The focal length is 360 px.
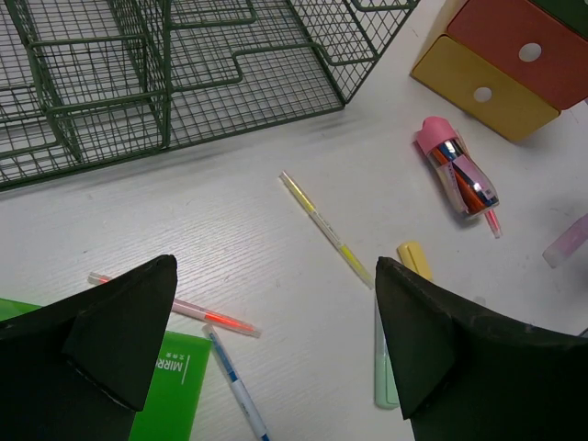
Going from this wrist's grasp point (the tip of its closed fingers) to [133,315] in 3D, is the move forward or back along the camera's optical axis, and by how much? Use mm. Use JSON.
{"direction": "back", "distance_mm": 40}

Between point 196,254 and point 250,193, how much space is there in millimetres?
85

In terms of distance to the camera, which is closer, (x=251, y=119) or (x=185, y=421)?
(x=185, y=421)

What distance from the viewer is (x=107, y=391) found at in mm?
95

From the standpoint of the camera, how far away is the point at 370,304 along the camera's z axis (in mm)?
367

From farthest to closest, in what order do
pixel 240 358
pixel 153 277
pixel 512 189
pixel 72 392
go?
pixel 512 189 → pixel 240 358 → pixel 153 277 → pixel 72 392

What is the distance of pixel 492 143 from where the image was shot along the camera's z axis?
0.508 metres

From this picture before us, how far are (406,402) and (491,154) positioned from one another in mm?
486

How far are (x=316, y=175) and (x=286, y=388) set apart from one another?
0.720ft

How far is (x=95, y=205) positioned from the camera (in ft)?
1.064

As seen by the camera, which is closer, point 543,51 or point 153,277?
point 153,277

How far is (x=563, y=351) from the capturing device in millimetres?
47

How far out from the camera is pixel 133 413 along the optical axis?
0.367ft

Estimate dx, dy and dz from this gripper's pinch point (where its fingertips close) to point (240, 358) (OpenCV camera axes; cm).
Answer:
(-3.6, 10.1, 16.5)

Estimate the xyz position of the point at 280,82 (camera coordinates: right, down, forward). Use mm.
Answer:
(-8, -172, 436)

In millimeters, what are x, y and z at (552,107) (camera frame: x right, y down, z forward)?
(337, -147, 452)

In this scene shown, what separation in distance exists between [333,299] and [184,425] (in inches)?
6.70

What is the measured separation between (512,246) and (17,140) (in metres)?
0.552

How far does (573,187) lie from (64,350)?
2.153ft

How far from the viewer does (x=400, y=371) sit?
0.116 meters

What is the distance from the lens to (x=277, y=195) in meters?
0.381

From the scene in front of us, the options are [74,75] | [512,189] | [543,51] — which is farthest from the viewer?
[512,189]

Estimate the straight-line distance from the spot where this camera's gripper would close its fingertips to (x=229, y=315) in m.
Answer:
0.192

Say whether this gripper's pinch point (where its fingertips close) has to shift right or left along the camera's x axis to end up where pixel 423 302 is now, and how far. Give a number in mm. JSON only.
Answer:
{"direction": "right", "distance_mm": 41}

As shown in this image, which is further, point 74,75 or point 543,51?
point 543,51

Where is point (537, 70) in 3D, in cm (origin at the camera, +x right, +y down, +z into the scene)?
(29.9, -18.3, 42.6)

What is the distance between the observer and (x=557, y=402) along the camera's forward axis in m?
0.052
